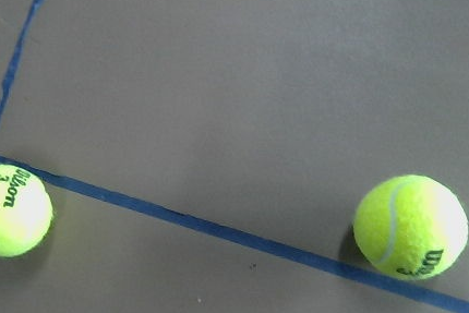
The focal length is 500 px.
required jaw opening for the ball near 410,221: 66 mm
